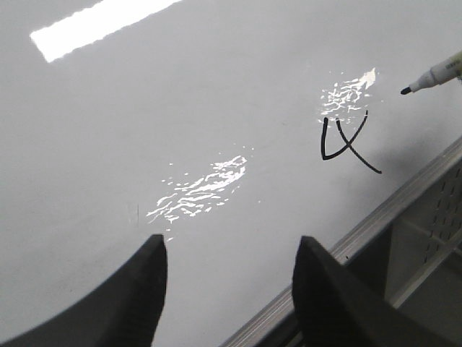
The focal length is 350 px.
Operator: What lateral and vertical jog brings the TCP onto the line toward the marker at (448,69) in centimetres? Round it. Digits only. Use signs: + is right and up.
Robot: 16, 4
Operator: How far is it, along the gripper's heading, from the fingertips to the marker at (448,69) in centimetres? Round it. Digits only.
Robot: 17
